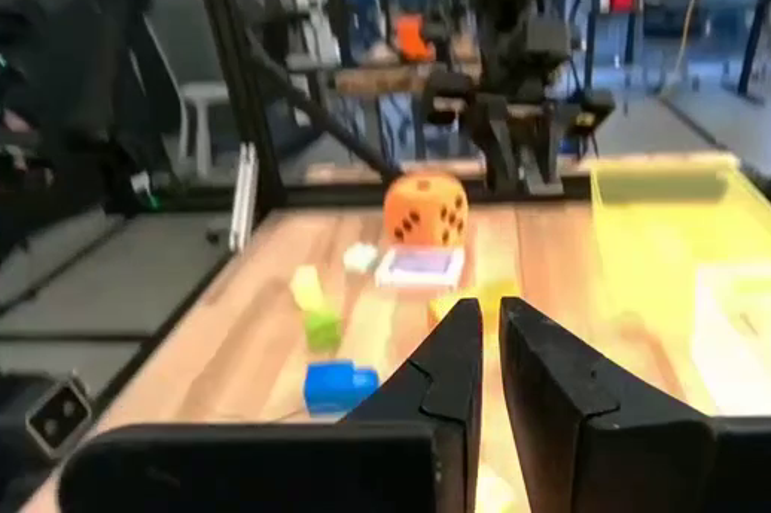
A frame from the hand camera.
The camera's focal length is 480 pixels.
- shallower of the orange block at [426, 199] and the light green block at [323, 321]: the light green block
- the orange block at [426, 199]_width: 10.7 centimetres
